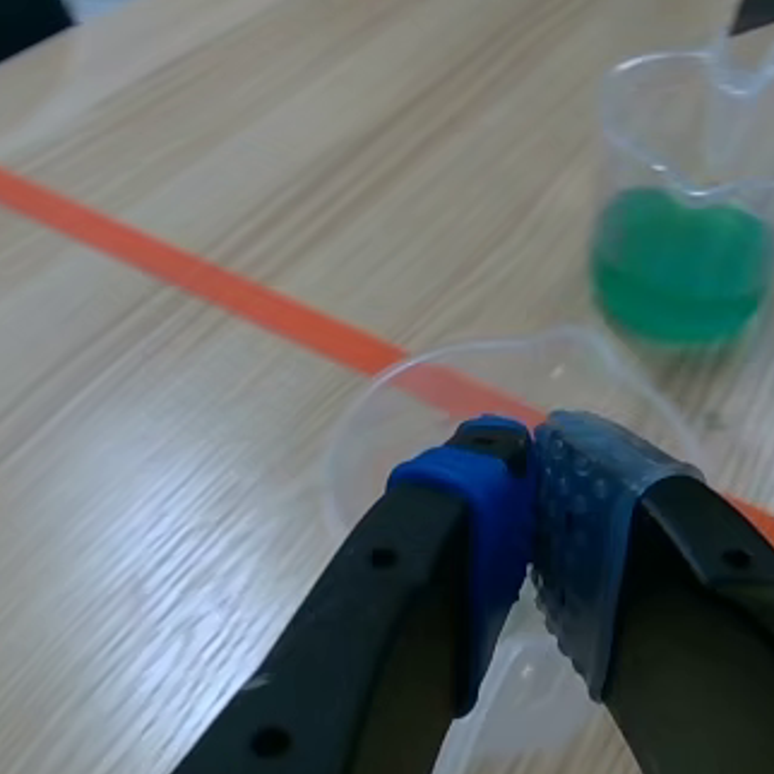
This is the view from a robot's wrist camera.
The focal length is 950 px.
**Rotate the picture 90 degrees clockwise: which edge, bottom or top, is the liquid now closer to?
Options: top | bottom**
bottom

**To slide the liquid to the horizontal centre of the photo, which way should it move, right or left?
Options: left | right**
left

